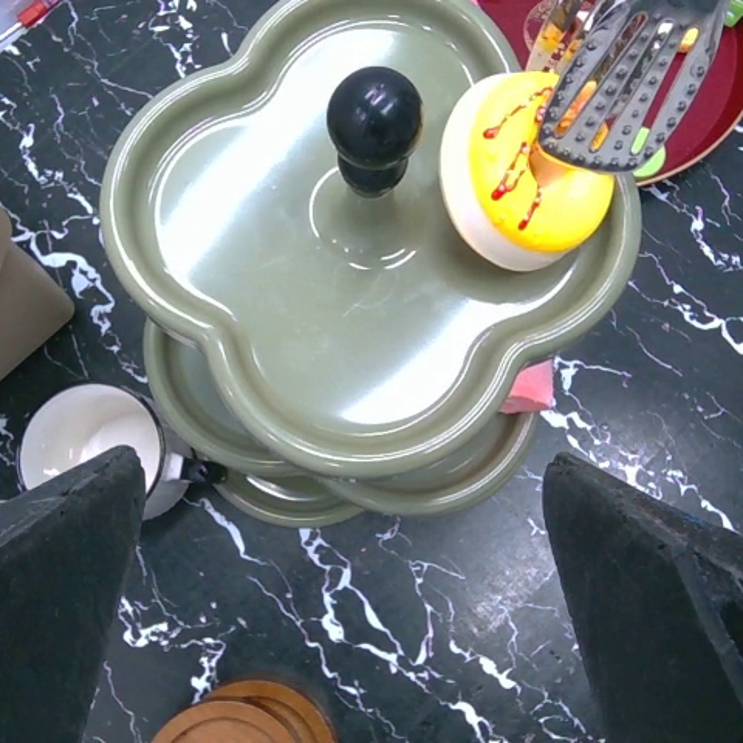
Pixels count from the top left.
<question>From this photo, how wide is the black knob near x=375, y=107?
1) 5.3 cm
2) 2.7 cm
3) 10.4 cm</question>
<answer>2)</answer>
